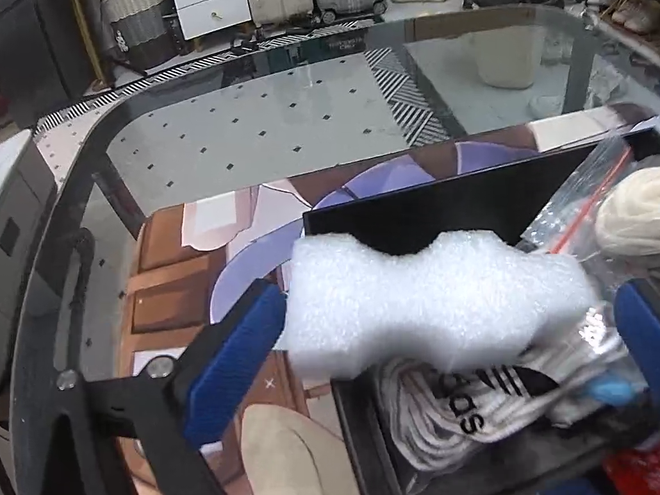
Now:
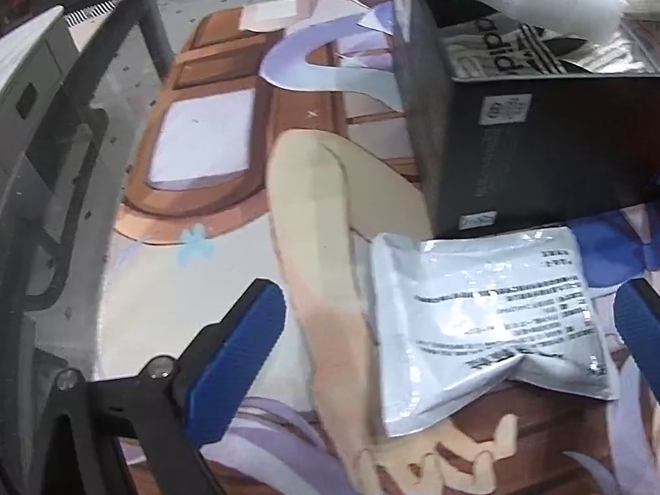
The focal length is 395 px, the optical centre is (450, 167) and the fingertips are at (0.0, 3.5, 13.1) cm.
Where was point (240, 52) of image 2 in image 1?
[188, 282]
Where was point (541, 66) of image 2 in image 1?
[501, 383]
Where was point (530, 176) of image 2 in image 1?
[489, 485]
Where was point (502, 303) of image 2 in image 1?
out of view
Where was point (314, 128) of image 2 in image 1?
[275, 403]
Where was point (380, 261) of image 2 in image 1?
out of view
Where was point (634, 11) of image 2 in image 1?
[613, 251]
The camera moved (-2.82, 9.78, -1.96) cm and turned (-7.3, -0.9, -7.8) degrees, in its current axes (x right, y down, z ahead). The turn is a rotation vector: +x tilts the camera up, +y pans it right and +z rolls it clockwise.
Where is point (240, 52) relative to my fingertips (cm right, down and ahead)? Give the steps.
Same point in image 1: (188, 282)
Lens distortion: too large to triangulate
Depth by eye ≈ 21.9 cm
Right of the camera ≈ -13.5 cm
Down from the camera ≈ -7.4 cm
From the fingertips = (right, down, depth) − fingertips = (-13.5, -7.4, 21.9) − (0.0, 3.5, 13.1) = (-13.5, -10.9, 8.8) cm
Is that point where the fingertips would close? no
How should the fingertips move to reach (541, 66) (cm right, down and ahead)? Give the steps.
Same point in image 1: (501, 383)
Lens distortion: too large to triangulate
Depth by eye ≈ 14.9 cm
Right of the camera ≈ 3.6 cm
Down from the camera ≈ -4.0 cm
From the fingertips = (right, down, depth) − fingertips = (3.6, -4.0, 14.9) − (0.0, 3.5, 13.1) = (3.6, -7.5, 1.8) cm
Is that point where the fingertips would close? no
